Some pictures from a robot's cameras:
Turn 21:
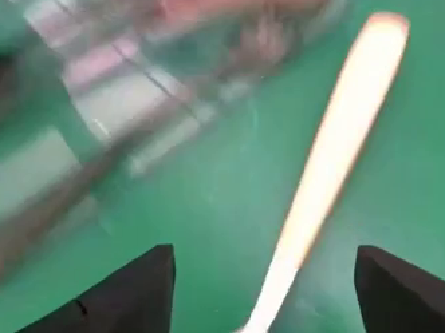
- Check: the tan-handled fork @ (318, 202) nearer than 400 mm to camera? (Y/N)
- Y.
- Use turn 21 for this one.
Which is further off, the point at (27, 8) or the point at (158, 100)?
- My answer is the point at (27, 8).
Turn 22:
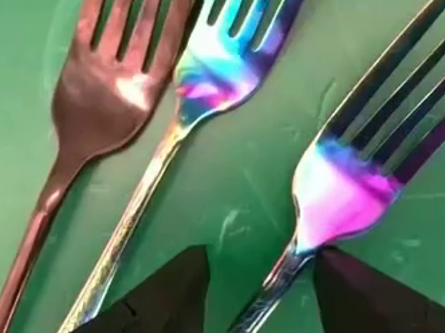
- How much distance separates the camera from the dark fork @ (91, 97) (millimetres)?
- That's 108 mm.
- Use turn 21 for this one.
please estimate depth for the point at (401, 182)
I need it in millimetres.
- The point at (401, 182) sits about 167 mm away.
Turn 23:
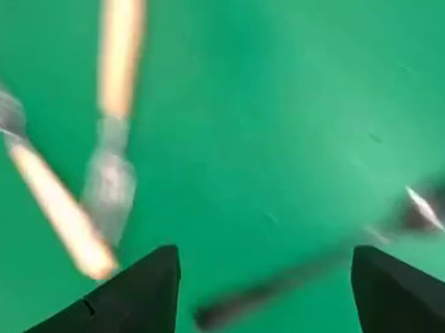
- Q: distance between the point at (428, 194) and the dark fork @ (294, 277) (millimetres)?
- Roughly 98 mm in a straight line.
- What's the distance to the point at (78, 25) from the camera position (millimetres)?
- Maybe 358 mm.
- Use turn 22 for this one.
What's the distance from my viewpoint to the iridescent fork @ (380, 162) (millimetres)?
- I'd estimate 103 mm.
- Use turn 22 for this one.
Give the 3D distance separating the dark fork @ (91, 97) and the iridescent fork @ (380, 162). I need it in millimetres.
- About 72 mm.
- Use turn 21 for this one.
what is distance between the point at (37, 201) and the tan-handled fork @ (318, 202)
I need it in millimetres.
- About 117 mm, straight-line.
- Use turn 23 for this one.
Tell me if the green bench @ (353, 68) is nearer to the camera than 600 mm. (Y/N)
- Y.
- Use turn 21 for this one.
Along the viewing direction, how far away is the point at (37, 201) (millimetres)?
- Roughly 183 mm.
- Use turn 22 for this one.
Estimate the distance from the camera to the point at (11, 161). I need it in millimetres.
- Roughly 111 mm from the viewpoint.
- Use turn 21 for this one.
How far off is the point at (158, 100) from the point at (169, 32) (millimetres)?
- About 36 mm apart.
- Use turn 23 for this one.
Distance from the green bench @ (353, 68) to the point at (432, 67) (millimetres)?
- That's roughly 50 mm.
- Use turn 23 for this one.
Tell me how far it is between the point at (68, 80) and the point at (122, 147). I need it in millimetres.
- 78 mm or so.
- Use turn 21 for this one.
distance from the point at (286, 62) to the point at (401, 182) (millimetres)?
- 72 mm or so.
